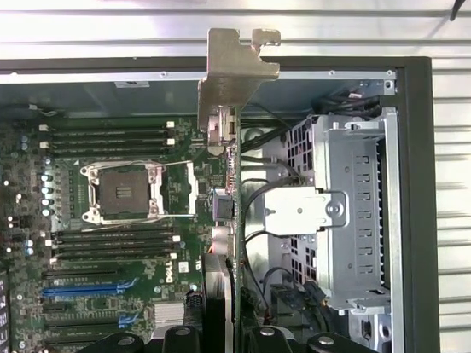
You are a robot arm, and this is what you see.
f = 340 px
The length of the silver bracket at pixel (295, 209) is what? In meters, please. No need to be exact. Looks like 0.08 meters.
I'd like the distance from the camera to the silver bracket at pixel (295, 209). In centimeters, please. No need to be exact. I'd say 34 centimeters.
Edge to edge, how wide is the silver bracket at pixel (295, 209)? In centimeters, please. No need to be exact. Looks like 5 centimeters.
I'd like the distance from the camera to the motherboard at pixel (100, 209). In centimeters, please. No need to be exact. Looks like 40 centimeters.
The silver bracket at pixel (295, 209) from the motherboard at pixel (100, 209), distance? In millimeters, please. roughly 226 millimeters
